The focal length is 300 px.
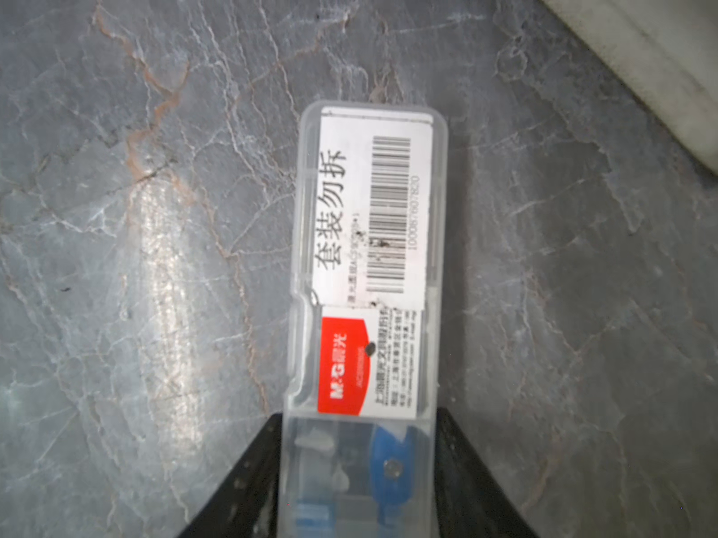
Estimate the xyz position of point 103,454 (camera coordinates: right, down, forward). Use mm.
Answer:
(-79, 54, 94)

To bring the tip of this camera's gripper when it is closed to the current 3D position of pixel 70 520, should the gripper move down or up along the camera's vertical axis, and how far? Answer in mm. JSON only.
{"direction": "down", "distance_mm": 24}

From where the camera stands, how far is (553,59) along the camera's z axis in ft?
0.300

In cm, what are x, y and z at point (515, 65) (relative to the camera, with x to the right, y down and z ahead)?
(4.7, -5.8, 9.1)

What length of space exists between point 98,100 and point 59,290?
0.188 ft

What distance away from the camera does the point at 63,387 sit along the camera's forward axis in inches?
3.69

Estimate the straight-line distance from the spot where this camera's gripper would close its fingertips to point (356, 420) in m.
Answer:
0.014

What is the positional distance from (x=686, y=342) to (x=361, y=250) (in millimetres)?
100

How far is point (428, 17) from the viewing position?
0.301ft

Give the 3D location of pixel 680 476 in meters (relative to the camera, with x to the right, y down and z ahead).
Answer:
(0.094, 0.057, 0.092)

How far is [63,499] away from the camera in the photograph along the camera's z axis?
0.308 ft

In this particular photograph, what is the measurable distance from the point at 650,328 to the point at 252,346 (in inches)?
4.69

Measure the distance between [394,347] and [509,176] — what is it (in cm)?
5.8

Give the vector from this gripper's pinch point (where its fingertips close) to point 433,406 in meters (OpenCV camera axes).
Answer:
(0.022, -0.013, -0.011)

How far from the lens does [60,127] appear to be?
0.093 m

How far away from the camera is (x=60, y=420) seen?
9.4cm

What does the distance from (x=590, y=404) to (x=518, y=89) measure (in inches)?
3.55

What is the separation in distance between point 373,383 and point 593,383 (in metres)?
0.065

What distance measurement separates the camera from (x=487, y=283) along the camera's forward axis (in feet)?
0.300

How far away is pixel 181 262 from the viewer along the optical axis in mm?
93

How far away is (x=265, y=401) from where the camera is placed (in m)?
0.093

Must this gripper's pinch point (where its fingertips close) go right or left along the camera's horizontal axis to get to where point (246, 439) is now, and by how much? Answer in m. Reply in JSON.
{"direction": "left", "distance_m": 0.033}
